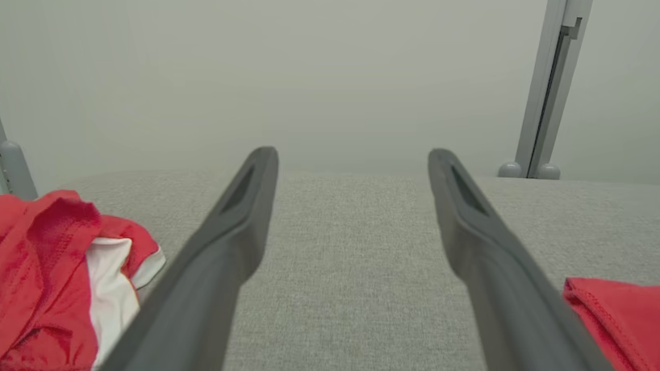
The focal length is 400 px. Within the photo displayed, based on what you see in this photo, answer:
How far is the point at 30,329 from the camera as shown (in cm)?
23.4

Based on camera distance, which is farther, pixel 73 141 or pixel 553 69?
pixel 73 141

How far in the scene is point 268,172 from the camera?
9.7 centimetres

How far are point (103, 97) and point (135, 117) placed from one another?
0.065m

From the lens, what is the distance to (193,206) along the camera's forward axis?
0.383 meters

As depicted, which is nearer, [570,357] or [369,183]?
[570,357]

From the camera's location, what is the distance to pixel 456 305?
10.34 inches

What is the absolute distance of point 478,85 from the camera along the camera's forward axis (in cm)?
63.3

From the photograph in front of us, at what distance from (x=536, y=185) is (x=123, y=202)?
0.421 m

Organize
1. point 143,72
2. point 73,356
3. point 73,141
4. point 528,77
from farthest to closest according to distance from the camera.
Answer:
point 73,141
point 143,72
point 528,77
point 73,356

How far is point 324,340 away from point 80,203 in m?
0.180

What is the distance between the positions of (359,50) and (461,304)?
474mm

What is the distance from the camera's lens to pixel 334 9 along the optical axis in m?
0.599

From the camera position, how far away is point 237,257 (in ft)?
0.274

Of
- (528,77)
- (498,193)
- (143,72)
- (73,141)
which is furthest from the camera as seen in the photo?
(73,141)

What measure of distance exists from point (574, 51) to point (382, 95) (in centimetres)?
32.4

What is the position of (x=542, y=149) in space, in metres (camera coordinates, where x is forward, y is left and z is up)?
(0.680, -0.385, 0.063)

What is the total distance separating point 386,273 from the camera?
0.291 meters

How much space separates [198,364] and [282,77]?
64.1cm

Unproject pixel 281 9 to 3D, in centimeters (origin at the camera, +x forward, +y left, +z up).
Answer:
(60.9, 7.7, 28.1)

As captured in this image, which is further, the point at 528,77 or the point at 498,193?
the point at 528,77

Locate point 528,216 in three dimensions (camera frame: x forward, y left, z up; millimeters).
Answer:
(349, -180, -29)

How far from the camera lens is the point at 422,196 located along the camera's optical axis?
1.282 ft
